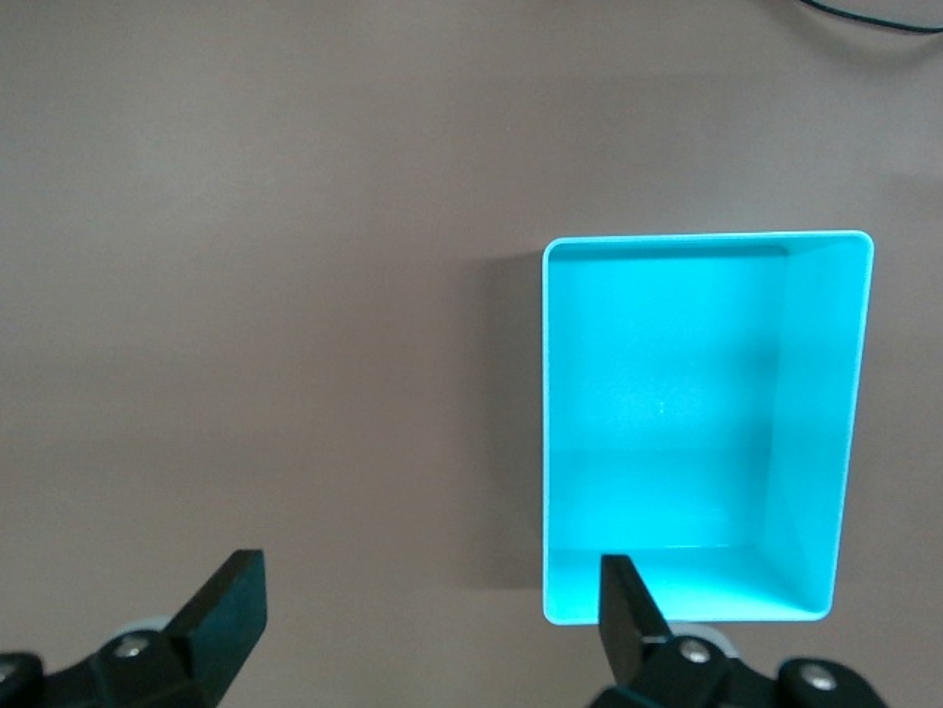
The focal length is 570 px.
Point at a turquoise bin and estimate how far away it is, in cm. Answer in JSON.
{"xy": [702, 354], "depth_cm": 52.9}
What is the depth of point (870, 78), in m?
0.476
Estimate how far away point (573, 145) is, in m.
0.492
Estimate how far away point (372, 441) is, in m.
0.553
